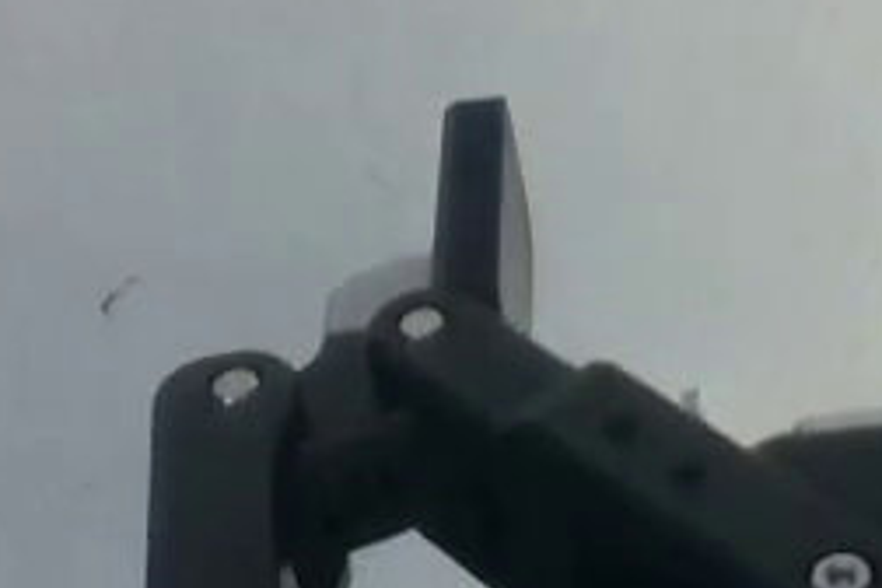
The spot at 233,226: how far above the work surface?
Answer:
About 0.0 inches
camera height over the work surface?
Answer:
About 17.7 inches
